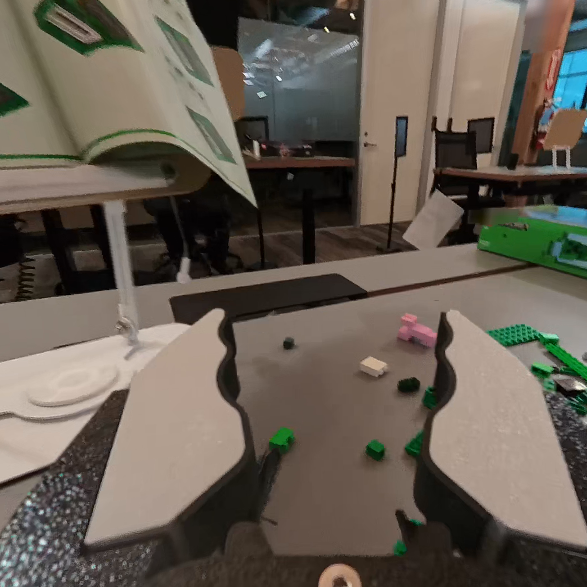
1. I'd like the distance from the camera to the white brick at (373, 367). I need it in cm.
The camera depth at the white brick at (373, 367) is 31.6 centimeters.
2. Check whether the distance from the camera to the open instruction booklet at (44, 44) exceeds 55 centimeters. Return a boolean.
false
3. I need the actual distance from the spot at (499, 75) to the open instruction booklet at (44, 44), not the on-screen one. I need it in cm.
Taking depth into account, the spot at (499, 75) and the open instruction booklet at (44, 44) are 564.6 centimeters apart.
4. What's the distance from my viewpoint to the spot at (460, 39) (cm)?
The spot at (460, 39) has a depth from the camera of 419.4 centimeters.
